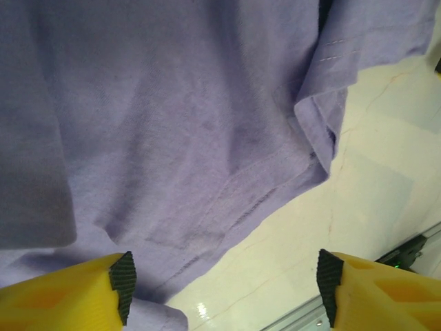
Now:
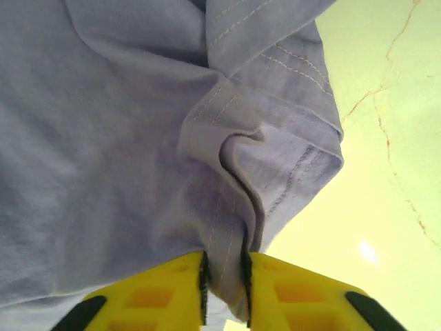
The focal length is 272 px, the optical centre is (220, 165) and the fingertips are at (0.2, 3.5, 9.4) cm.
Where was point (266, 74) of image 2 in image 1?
[326, 100]
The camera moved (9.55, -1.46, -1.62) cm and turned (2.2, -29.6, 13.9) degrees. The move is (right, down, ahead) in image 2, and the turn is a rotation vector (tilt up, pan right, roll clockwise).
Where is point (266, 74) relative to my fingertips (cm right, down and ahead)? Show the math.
Match in image 1: (326, 100)
Lens distortion: small
Corrected for the turn = (326, 100) rotated by (-2.2, 29.6, -13.9) degrees = (517, 30)
Shift in x = 517 − 266 = 251 px
Pixels from centre = 517 − 220 = 297 px
Depth = (focal length × move right − pixels from centre × move ahead) / shift = (272 × 9.55 − 297 × (-1.62)) / 251 = (2597.6 − (-481.14)) / 251 = 3078.74 / 251 = 12.3 cm
Right of the camera = (x − centre x) × depth / focal length = (266 − 220) × 12.3 / 272 = 2.1 cm
Down from the camera = (y − centre y) × depth / focal length = (74 − 165) × 12.3 / 272 = -4.1 cm
From the fingertips = (right, down, depth) − fingertips = (2.1, -4.1, 12.3) − (0.2, 3.5, 9.4) = (1.9, -7.6, 2.9) cm
Would the fingertips close on that exact spot? no
